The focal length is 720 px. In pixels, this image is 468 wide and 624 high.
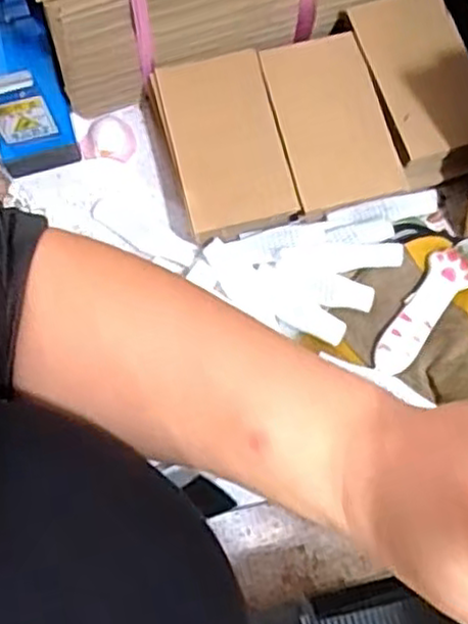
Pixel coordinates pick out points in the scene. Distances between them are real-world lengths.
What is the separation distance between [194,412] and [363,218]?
1.177 ft

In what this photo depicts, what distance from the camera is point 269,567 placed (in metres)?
0.529

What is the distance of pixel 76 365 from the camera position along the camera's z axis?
27.4cm

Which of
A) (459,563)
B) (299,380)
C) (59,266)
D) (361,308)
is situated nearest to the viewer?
(459,563)

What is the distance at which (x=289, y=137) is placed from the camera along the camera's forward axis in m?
0.546

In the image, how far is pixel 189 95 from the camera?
56.5 cm

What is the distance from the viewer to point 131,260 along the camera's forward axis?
312 mm

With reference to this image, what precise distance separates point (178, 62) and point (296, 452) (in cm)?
40.9

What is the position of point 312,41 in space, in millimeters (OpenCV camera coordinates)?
(64, -222, 573)

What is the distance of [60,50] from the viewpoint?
515 mm

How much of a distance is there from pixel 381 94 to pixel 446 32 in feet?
0.249

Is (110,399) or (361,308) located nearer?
(110,399)

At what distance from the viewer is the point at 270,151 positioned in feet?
1.783

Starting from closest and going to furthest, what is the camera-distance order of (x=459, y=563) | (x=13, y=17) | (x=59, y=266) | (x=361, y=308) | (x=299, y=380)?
1. (x=459, y=563)
2. (x=299, y=380)
3. (x=59, y=266)
4. (x=361, y=308)
5. (x=13, y=17)

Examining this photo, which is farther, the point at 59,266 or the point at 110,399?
the point at 59,266

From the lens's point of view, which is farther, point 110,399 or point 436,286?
point 436,286

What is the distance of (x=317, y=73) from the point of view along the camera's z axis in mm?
556

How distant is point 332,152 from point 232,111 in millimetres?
84

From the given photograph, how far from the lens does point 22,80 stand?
485mm

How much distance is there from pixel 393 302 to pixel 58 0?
12.78 inches

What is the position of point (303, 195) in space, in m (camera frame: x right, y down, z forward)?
(0.052, -0.087, 0.532)

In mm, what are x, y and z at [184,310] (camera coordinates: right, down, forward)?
(-20, -1, 290)

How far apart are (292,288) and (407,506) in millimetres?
354
